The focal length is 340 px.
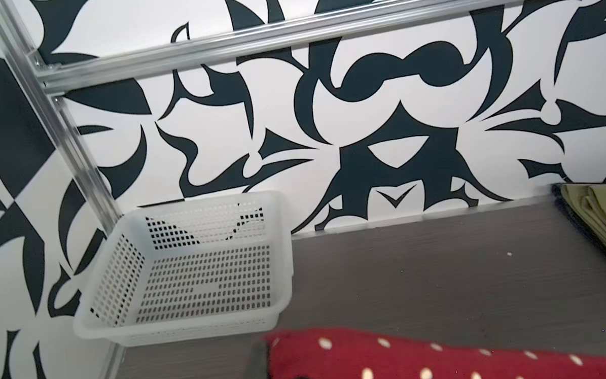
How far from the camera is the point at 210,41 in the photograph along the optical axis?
1.630 ft

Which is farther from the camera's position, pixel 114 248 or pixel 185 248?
pixel 185 248

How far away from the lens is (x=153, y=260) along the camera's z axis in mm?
723

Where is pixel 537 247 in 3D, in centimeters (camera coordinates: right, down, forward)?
(42.6, 9.8, 67.9)

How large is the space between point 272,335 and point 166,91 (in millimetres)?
555

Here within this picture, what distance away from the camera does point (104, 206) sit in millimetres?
646

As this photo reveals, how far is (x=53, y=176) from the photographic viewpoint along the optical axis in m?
0.545

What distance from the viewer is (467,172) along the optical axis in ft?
2.463

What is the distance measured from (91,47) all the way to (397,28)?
1.626 feet

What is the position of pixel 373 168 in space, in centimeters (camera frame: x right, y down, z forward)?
(14.2, -4.3, 71.5)

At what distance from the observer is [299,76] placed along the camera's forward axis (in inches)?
22.99

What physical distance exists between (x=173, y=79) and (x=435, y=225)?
0.580m

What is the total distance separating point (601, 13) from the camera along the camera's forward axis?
59.4cm

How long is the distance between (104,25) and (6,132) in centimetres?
20.7

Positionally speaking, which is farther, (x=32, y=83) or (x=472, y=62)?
(x=472, y=62)

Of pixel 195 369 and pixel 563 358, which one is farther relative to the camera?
pixel 195 369

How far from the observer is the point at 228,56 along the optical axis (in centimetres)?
51.3

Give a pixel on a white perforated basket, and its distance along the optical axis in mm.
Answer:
(193, 267), 702 mm
